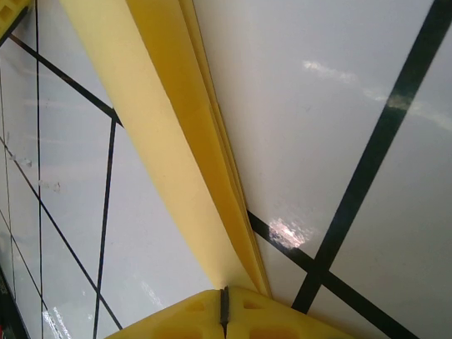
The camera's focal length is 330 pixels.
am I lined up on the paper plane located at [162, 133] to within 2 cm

no

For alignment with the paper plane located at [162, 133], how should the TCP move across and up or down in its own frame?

You'd move 1.7 cm to the left and 4.6 cm up.

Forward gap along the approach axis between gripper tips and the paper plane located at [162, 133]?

1.8 cm more.

